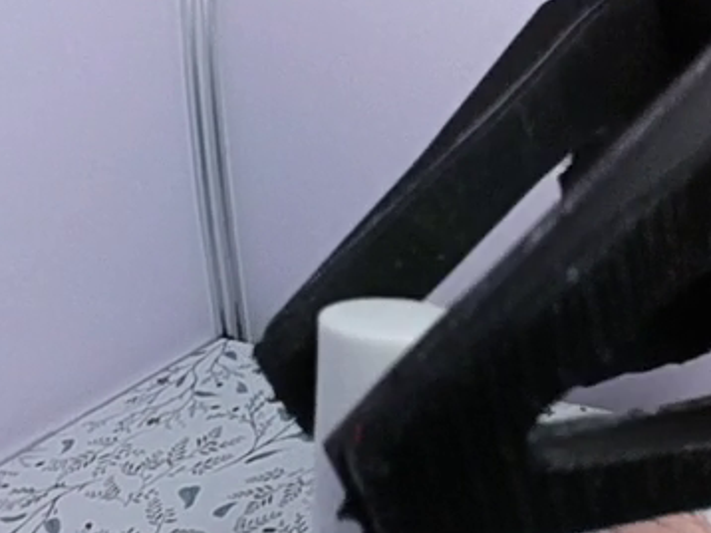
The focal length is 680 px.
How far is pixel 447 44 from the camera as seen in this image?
653 millimetres

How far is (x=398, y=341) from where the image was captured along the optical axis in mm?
64

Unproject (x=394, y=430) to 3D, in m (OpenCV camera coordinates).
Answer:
(0.003, 0.013, 0.054)

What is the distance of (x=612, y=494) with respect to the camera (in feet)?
0.192

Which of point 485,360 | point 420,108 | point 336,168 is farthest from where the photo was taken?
point 336,168

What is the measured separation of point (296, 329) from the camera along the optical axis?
7.9 centimetres

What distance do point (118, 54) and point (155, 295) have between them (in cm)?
28.6

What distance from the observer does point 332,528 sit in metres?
0.071

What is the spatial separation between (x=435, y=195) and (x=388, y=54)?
64.0cm

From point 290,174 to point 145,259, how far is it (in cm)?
19.8

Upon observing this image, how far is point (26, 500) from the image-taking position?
20.48 inches

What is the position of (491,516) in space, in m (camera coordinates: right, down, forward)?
(0.012, 0.022, 0.057)

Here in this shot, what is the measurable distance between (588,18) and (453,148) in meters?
0.031

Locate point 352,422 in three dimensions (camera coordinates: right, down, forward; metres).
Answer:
(0.000, 0.014, 0.059)

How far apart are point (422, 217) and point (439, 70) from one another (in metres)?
0.617

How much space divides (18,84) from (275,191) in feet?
1.084

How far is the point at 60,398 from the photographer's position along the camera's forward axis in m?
0.671

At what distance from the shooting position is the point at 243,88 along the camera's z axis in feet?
2.605

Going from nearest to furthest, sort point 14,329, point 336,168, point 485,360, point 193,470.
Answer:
point 485,360 → point 193,470 → point 14,329 → point 336,168

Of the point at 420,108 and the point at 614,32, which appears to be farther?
the point at 420,108

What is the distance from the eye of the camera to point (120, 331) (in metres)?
0.744

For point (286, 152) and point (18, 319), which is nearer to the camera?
point (18, 319)

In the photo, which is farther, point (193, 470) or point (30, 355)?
point (30, 355)
